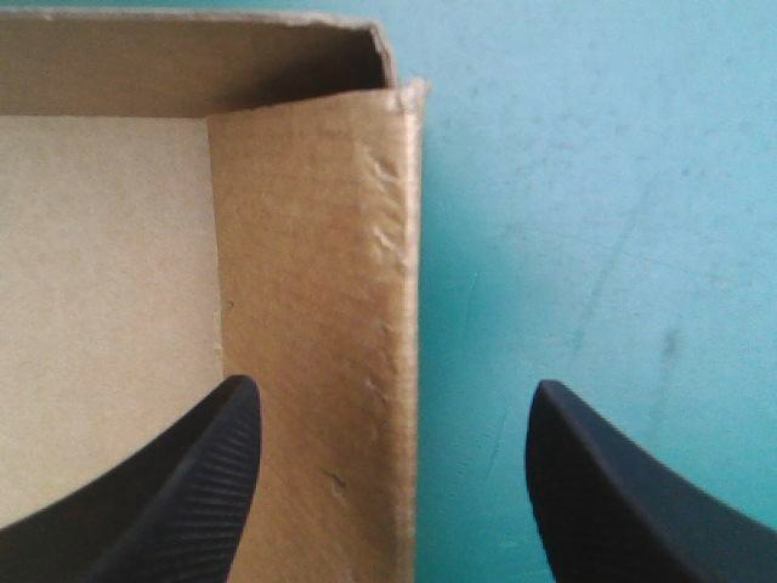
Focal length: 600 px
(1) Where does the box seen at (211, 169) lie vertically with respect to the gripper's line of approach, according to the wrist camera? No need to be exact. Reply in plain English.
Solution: It's 1 in up.
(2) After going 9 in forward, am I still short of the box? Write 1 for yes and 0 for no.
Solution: 0
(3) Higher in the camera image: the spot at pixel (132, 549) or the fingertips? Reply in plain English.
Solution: The fingertips are higher in the camera image.
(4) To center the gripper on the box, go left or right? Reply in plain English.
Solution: Looks like left.
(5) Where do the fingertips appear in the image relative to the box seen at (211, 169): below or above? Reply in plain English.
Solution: The fingertips appear below the box seen at (211, 169) in the image.
